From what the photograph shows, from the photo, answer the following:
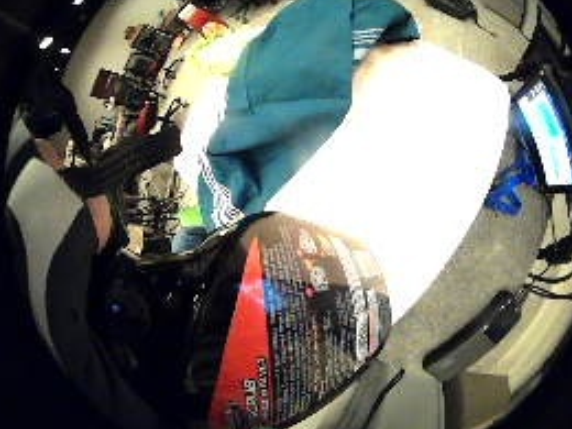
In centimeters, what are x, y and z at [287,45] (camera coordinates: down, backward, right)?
(-21.7, -14.7, -0.5)

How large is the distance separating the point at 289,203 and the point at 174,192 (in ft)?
6.504

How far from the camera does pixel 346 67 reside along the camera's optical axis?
0.136 metres

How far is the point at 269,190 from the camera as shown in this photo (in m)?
0.246

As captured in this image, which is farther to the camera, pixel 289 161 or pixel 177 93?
pixel 177 93

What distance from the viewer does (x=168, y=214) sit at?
1.730 meters

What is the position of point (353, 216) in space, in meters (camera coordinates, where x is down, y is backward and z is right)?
(0.004, -0.189, 0.080)

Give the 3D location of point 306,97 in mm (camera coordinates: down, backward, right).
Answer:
(-147, -177, 24)

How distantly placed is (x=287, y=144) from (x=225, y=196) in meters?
0.126

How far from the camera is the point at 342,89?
15.5cm

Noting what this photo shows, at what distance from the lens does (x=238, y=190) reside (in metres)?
0.236

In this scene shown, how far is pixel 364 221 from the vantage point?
183 millimetres

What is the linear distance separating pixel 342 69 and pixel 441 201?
190mm

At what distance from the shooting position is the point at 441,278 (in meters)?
0.141

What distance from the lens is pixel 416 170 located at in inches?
5.64

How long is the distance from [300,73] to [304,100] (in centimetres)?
3.5

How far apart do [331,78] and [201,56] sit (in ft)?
1.071

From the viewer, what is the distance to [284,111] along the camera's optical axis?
183 mm

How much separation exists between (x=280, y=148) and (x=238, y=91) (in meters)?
0.121

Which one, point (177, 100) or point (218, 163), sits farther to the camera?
point (177, 100)

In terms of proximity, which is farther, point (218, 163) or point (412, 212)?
point (218, 163)
